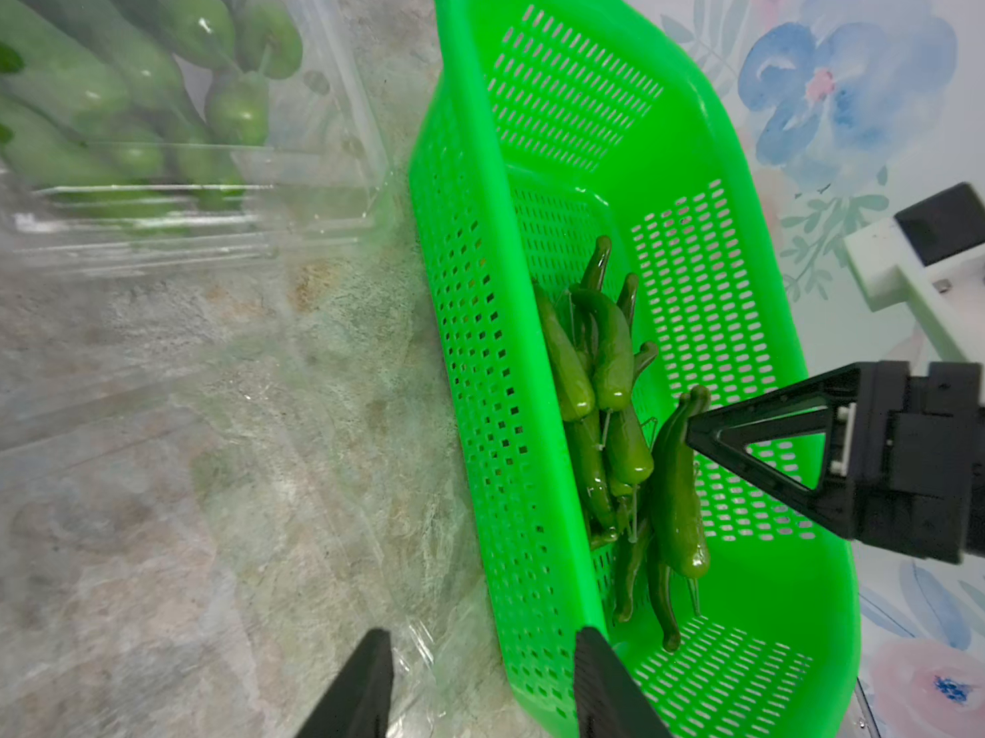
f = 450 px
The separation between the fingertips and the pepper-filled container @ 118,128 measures 18.2 cm.
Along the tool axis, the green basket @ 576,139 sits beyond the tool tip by 28.9 cm.
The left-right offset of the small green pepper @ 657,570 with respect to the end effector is 10.7 cm right.
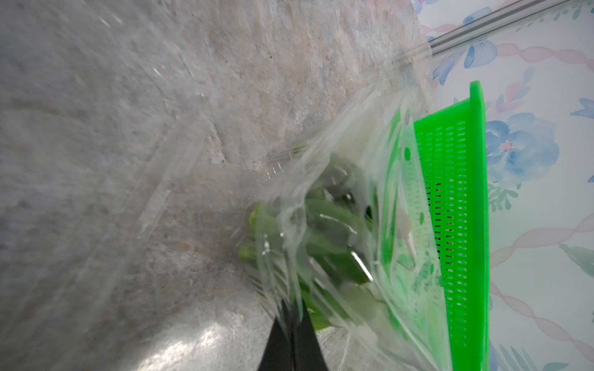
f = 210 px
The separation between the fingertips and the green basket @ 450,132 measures 28.9 cm.
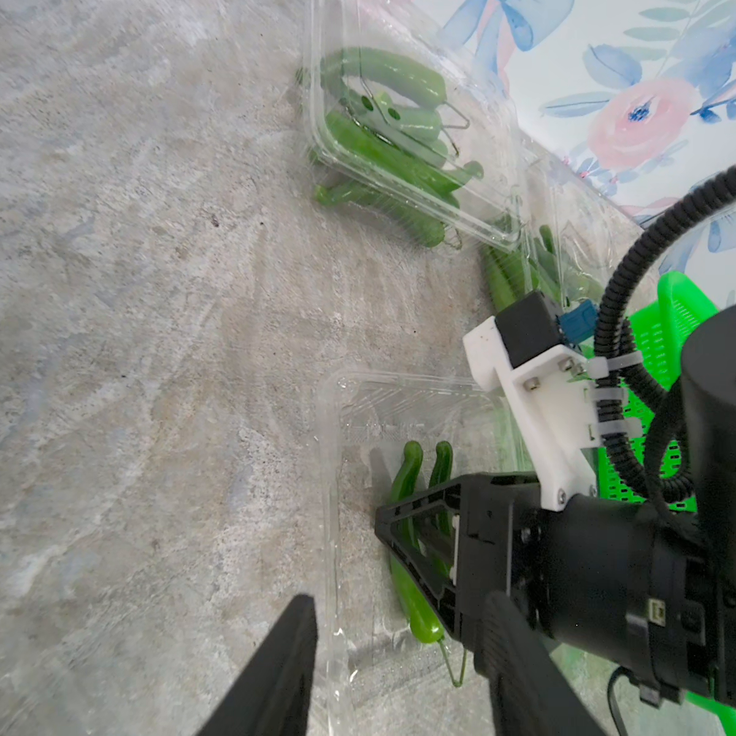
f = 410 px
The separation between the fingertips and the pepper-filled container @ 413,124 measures 28.3 cm.
